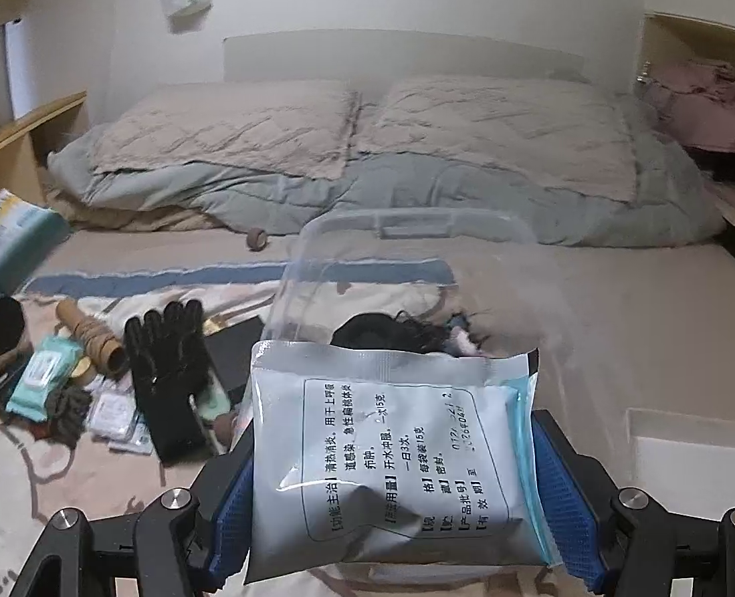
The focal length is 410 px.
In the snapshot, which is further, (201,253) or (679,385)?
(201,253)

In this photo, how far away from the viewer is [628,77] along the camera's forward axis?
1.087m

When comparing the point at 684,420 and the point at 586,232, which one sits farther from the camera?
the point at 586,232

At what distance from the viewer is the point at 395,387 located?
11.3cm

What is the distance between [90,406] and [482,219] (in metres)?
0.578

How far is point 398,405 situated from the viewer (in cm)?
10.7

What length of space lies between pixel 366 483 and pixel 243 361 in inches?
18.01

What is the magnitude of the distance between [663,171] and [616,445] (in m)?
0.742

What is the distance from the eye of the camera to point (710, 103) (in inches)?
29.68

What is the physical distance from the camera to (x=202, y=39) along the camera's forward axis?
1.032 metres

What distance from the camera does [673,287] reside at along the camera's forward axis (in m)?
0.680

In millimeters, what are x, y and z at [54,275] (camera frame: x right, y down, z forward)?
(-702, -55, 726)

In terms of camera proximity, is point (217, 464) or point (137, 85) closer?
point (217, 464)

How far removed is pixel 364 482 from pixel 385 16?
129.2cm

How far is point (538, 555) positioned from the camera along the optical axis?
0.083 metres

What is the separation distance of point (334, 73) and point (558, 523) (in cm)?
129.0

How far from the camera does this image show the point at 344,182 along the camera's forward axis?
858 millimetres

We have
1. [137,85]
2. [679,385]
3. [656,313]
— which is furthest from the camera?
[137,85]

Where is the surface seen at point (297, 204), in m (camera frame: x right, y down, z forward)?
(-0.150, -0.199, 0.860)

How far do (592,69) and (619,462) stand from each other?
128.3 cm

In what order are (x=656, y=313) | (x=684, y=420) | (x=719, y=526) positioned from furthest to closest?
(x=656, y=313) → (x=684, y=420) → (x=719, y=526)

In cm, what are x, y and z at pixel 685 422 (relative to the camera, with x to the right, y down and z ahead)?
(41.7, 16.4, 40.8)

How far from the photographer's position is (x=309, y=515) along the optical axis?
8.2 centimetres
